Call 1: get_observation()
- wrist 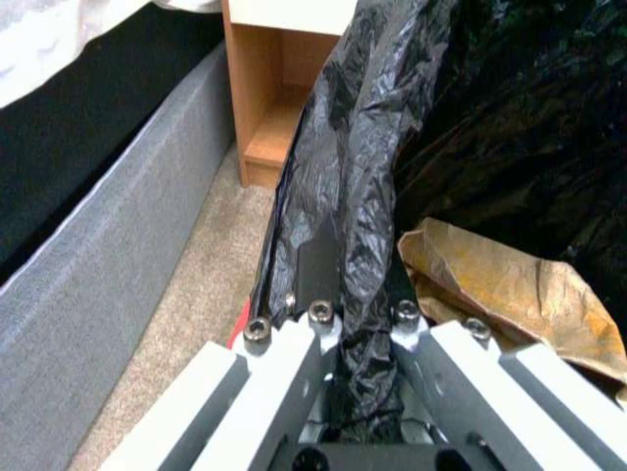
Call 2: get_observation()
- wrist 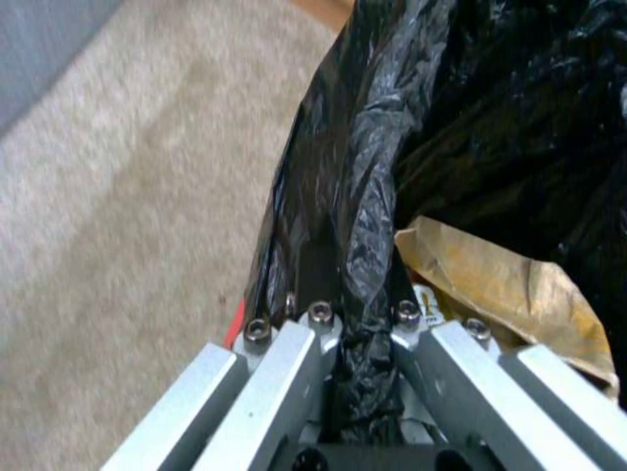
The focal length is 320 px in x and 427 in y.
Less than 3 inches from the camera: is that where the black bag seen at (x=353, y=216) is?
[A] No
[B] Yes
A
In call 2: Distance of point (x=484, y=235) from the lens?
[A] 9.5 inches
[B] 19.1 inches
A
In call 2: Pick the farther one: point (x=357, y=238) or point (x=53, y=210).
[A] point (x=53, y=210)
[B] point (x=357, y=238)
A
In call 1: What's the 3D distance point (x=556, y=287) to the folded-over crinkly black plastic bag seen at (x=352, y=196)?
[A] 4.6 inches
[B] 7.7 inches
B
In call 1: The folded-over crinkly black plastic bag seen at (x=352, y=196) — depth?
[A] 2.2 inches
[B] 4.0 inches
B
